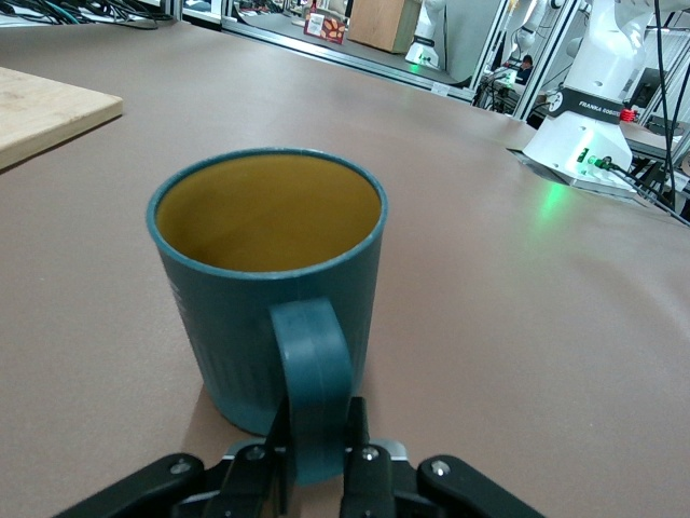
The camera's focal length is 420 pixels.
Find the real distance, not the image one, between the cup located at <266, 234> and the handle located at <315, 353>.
about 9.0 cm
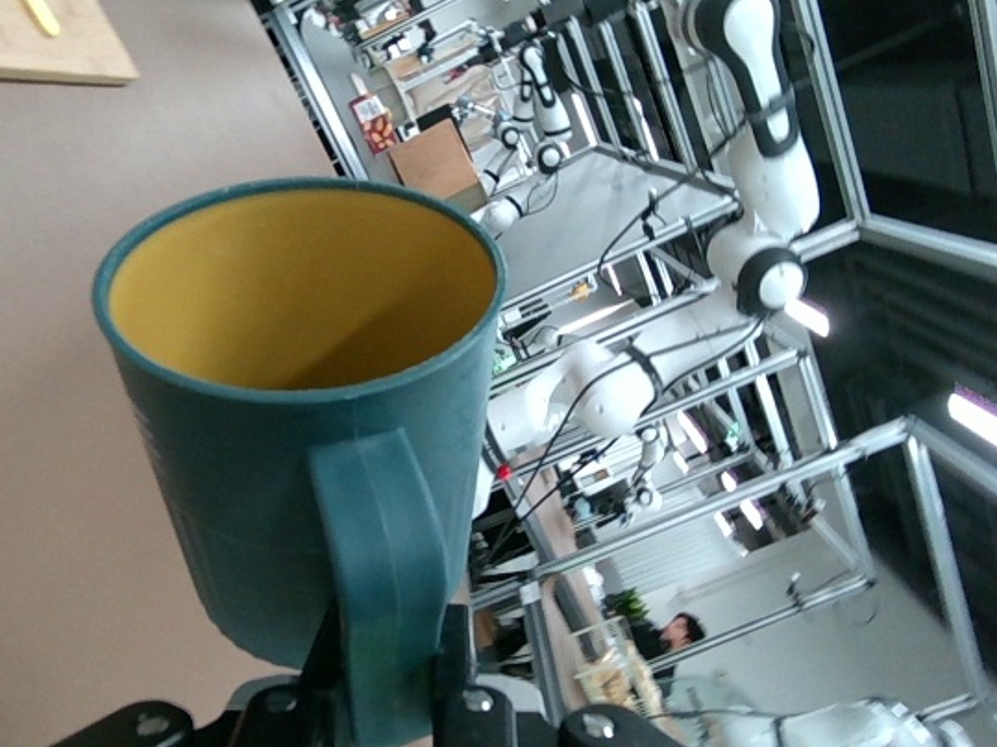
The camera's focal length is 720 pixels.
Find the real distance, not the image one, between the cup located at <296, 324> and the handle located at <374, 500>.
about 7.4 cm
